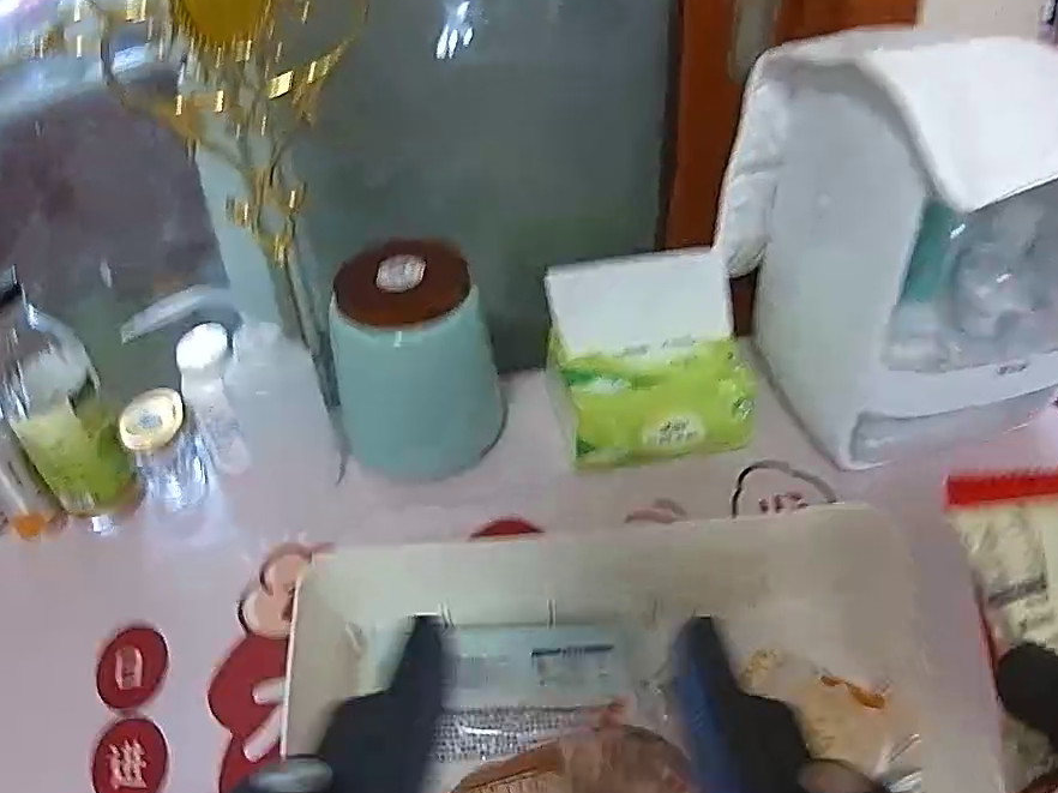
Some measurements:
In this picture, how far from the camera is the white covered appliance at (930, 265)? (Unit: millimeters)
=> 401 mm.
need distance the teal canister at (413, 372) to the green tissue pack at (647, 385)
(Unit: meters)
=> 0.150 m.
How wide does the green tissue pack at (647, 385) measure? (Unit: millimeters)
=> 132 mm.
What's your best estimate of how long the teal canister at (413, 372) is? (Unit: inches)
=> 6.4 in.
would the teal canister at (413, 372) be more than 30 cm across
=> No.
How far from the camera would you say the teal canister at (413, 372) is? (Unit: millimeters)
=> 437 mm.
